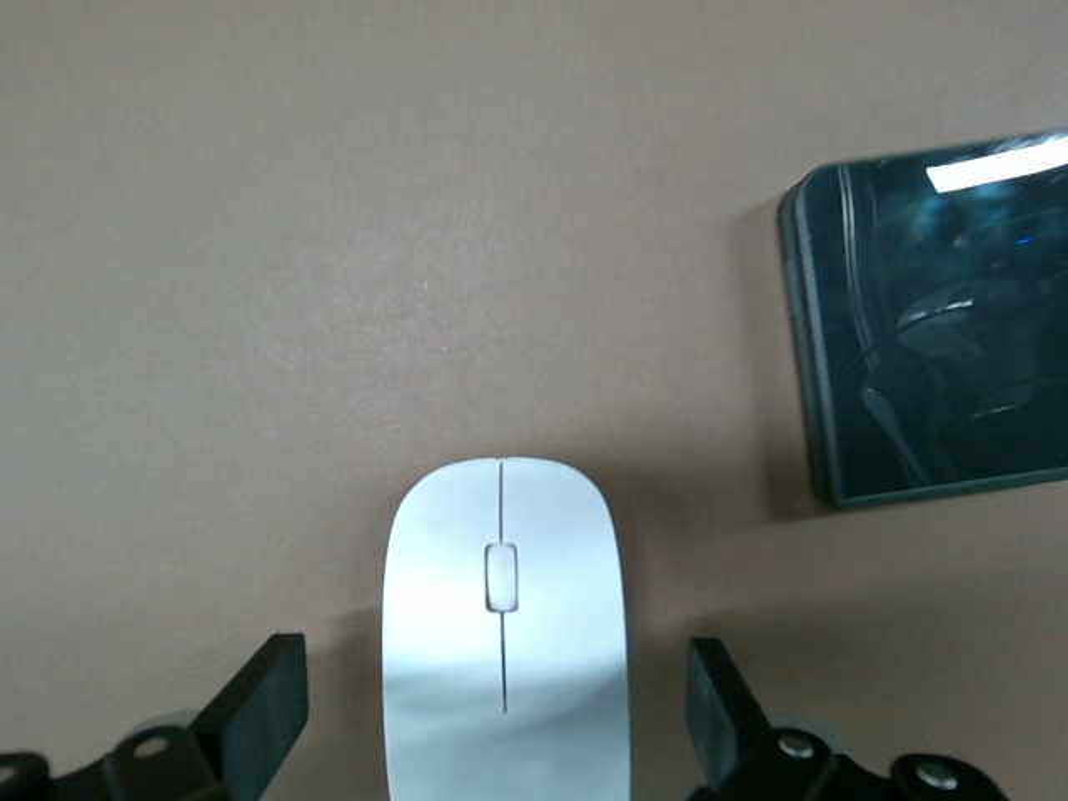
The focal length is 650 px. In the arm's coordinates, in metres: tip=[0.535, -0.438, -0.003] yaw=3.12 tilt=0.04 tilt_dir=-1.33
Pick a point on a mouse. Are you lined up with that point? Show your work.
Mouse: pixel (506, 653)
Going straight down, the gripper lands at: (498, 652)
Offset right in the image ≈ 0.004 m
Offset up in the image ≈ 0.009 m
Image right, in the arm's axes = (cos(yaw), sin(yaw)) = (cos(3.12), sin(3.12)) = (-1.000, 0.022)
Image up, in the arm's axes = (-sin(yaw), cos(yaw)) = (-0.022, -1.000)
Move = offset right * image right + offset up * image up = 0.004 * (-1.000, 0.022) + 0.009 * (-0.022, -1.000) = (-0.004, -0.009) m
New position = tip + move = (0.535, -0.438) + (-0.004, -0.009) = (0.531, -0.447) m
Distance to move = sqrt((-0.004)^2 + (-0.009)^2) = 0.010 m
Lined up (within 0.02 m)? 0.010 < 0.02, so yes
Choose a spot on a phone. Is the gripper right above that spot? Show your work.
Phone: pixel (935, 326)
Going straight down, the gripper lands at: (498, 652)
Offset right in the image ≈ 0.109 m
Offset up in the image ≈ 0.080 m
Image right, in the arm's axes = (cos(yaw), sin(yaw)) = (cos(3.12), sin(3.12)) = (-1.000, 0.022)
Image up, in the arm's axes = (-sin(yaw), cos(yaw)) = (-0.022, -1.000)
Move = offset right * image right + offset up * image up = 0.109 * (-1.000, 0.022) + 0.080 * (-0.022, -1.000) = (-0.111, -0.078) m
New position = tip + move = (0.535, -0.438) + (-0.111, -0.078) = (0.424, -0.516) m
Distance to move = sqrt((-0.111)^2 + (-0.078)^2) = 0.136 m
Lined up (within 0.02 m)? 0.136 >= 0.02, so no
